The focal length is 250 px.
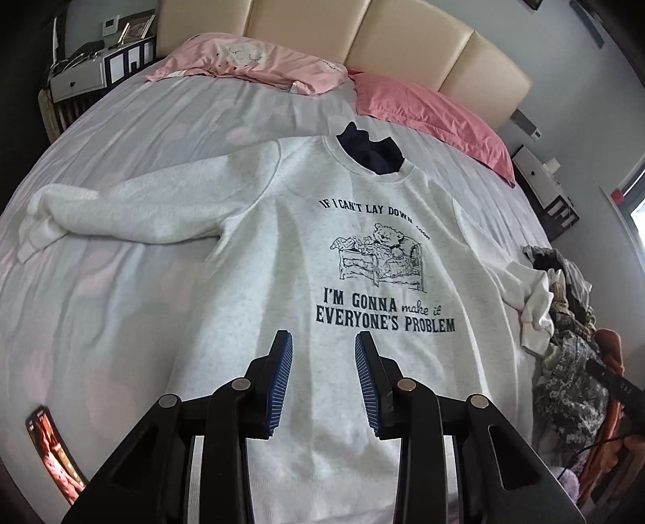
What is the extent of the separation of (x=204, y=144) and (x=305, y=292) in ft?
1.120

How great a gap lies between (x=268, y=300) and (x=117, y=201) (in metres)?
0.292

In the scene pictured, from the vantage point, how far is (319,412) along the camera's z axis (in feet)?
0.747

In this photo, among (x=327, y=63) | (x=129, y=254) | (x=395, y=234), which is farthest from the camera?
(x=327, y=63)

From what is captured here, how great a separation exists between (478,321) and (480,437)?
0.378 metres

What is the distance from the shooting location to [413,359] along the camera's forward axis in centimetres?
28.8

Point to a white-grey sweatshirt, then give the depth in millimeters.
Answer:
[281, 262], 305 millimeters

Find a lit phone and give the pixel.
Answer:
(53, 451)

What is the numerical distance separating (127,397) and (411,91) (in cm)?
104.1

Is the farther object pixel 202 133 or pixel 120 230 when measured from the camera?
pixel 202 133

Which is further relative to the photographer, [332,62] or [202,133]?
[332,62]

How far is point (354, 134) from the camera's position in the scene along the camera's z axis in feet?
1.397

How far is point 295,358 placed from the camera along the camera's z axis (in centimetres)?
25.1

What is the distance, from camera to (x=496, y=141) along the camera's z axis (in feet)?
2.345

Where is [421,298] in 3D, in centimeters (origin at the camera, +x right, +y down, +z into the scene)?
(14.4, 3.9, 33.8)

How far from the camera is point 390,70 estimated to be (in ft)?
2.616

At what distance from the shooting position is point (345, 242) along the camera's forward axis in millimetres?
350

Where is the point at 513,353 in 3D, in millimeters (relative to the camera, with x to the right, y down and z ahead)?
(319, 137, 305)

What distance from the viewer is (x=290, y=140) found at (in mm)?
403
